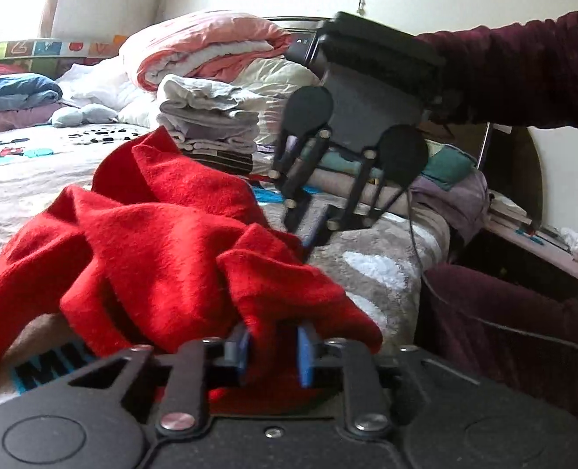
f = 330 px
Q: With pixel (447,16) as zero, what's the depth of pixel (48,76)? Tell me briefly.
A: The front-to-back separation from pixel (447,16) back to pixel (48,76) is 24.8 cm.
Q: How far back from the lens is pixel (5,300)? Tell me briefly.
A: Seen from the camera, pixel (5,300) lies at a depth of 12.5 cm.
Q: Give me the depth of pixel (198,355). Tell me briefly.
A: Along the camera's viewing axis, pixel (198,355) is 8.3 cm out.
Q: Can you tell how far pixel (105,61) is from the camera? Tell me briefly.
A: The distance between the lens and pixel (105,61) is 123.9 cm.
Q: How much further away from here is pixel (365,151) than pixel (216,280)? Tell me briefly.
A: Pixel (365,151) is more remote from the camera than pixel (216,280) by 11.6 cm.
